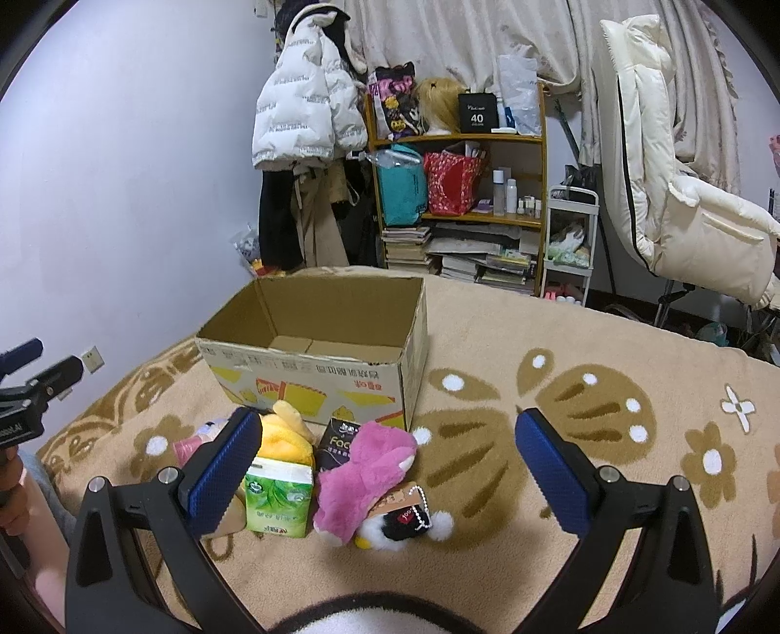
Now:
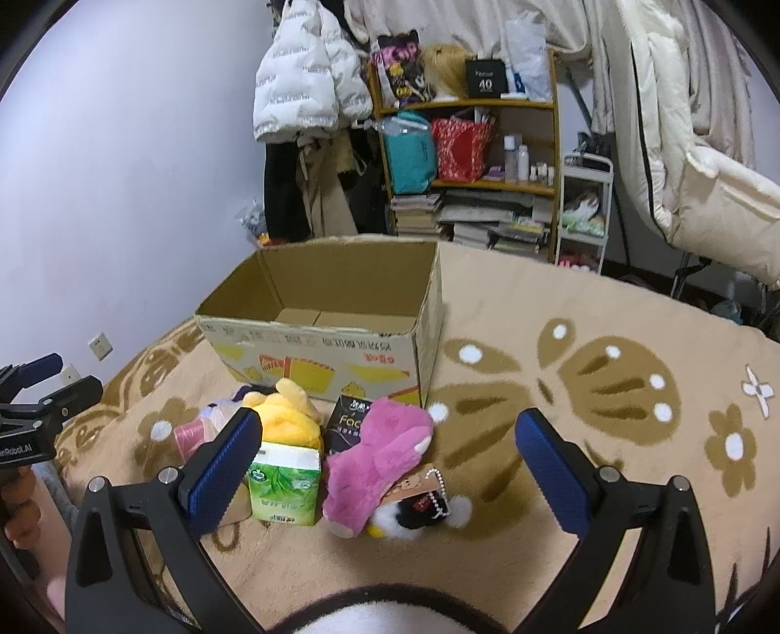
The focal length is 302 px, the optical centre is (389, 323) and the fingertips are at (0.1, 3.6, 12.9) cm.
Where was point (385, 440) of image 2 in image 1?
[372, 458]
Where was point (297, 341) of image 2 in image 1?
[292, 367]
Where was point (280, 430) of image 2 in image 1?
[276, 448]
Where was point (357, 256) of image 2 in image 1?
[347, 289]
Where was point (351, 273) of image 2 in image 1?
[343, 305]
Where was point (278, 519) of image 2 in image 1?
[272, 530]
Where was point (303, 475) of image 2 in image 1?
[297, 488]
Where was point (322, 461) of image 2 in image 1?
[314, 477]
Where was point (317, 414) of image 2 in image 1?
[309, 435]
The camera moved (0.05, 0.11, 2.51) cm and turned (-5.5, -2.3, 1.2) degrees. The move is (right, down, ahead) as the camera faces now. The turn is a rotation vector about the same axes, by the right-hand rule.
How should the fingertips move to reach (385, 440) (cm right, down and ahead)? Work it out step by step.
Same point in image 1: (372, 458)
Lens distortion: too large to triangulate
Depth by eye ≈ 20.4 cm
Right of the camera ≈ -0.3 cm
Down from the camera ≈ 8.4 cm
Offset = (right, down, depth) − fingertips = (-0.3, 8.4, 20.4) − (0.1, 3.6, 12.9) = (-0.4, 4.8, 7.5) cm
Would closing now pinch that exact spot? no
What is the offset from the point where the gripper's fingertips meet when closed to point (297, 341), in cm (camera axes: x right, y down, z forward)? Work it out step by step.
Same point in image 1: (292, 367)
Lens distortion: too large to triangulate
Depth by eye ≈ 24.6 cm
Right of the camera ≈ -7.8 cm
Down from the camera ≈ 1.5 cm
Offset = (right, down, depth) − fingertips = (-7.8, 1.5, 24.6) − (0.1, 3.6, 12.9) = (-7.9, -2.1, 11.7) cm
Would closing now pinch that exact spot? no
